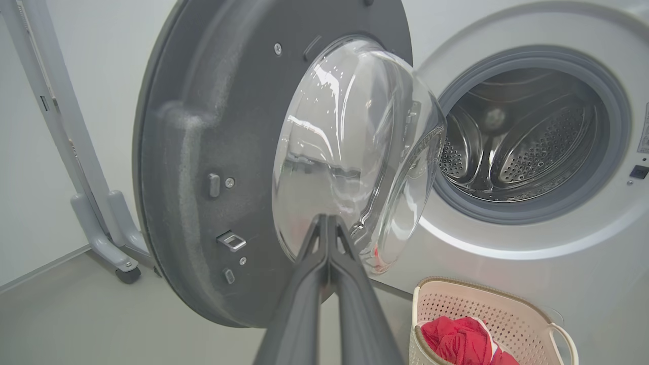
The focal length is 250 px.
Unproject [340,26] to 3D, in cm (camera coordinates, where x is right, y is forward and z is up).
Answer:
(1.4, 20.5, 12.6)

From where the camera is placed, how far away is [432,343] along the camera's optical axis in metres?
0.49

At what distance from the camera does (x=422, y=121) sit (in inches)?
10.35

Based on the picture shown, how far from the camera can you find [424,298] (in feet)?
1.77

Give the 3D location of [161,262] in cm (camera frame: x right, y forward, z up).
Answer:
(-10.8, 16.2, -5.7)

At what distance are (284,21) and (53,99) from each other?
29.22 inches

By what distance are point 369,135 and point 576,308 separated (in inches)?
23.36

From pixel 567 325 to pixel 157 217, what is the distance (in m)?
0.74

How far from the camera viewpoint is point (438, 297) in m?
0.55

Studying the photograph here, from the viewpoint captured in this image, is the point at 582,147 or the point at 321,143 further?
the point at 582,147

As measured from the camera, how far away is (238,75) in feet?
0.49

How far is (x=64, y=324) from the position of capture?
52.6 centimetres

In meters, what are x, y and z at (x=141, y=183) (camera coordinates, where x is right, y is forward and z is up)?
(-0.108, 0.145, -0.004)

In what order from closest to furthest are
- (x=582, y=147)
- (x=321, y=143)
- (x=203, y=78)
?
(x=203, y=78)
(x=321, y=143)
(x=582, y=147)

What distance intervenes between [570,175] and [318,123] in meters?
0.49

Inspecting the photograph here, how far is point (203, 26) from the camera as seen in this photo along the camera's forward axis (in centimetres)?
13.6

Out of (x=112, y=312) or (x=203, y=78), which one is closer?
(x=203, y=78)

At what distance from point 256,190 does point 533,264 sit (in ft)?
1.82

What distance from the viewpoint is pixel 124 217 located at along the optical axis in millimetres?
712

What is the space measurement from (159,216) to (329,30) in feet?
0.60

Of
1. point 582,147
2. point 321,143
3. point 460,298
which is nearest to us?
point 321,143

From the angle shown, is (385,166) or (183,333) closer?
(385,166)

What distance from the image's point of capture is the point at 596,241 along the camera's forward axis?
406mm
